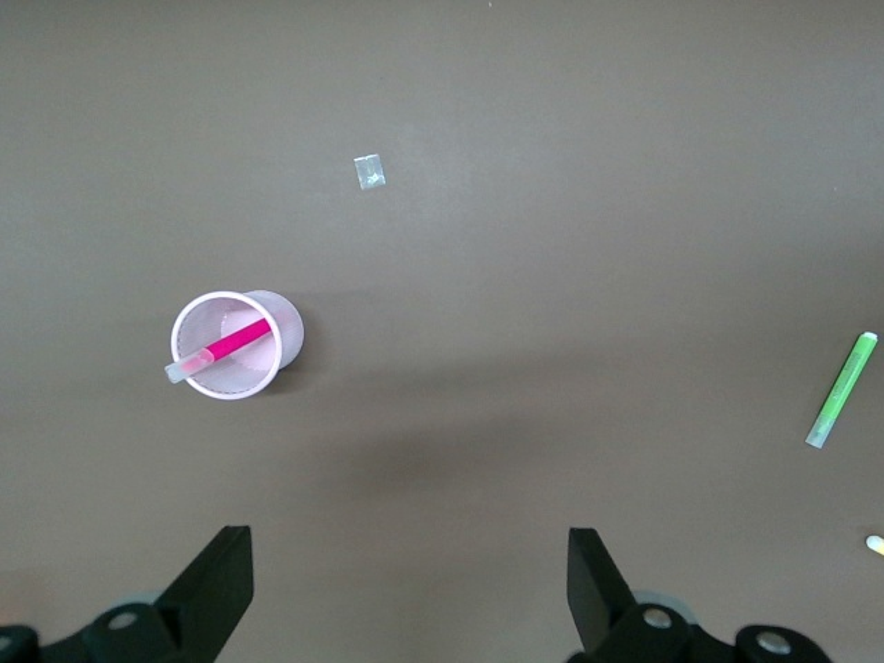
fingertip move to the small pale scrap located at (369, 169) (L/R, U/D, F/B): left by 64 millimetres; up by 192 millimetres; forward by 364 millimetres
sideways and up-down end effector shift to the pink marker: left by 190 millimetres; up by 21 millimetres
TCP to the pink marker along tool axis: 278 millimetres
